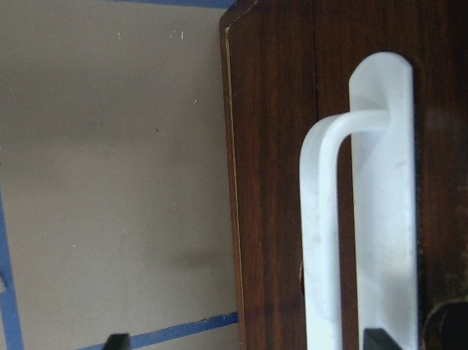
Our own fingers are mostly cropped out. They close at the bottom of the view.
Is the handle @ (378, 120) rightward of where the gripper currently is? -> yes
